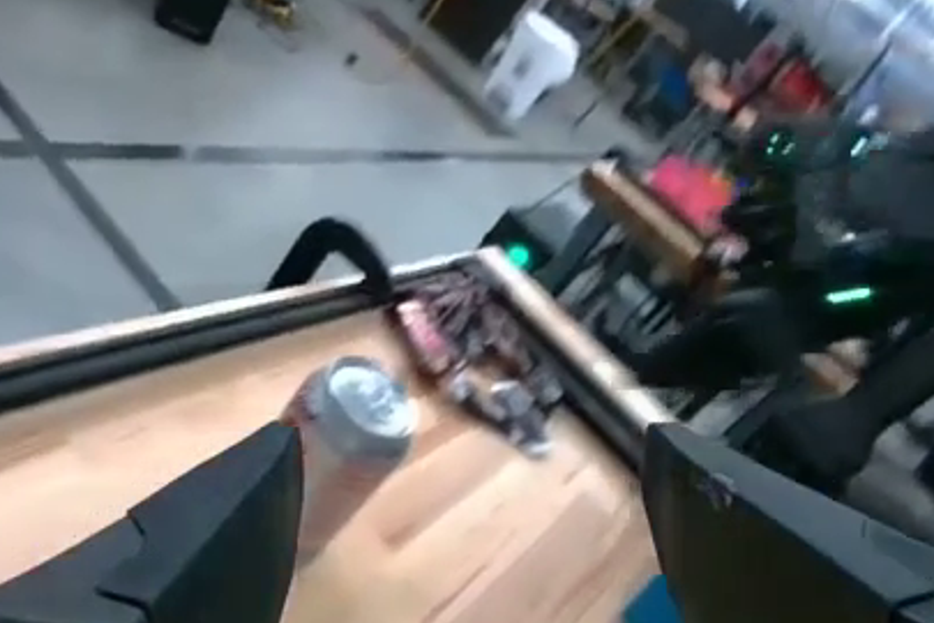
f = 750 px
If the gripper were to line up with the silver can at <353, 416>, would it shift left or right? left
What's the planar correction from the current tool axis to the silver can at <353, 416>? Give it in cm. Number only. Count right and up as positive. -4.0, -10.7
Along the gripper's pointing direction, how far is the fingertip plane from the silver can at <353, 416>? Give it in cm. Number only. 23.1
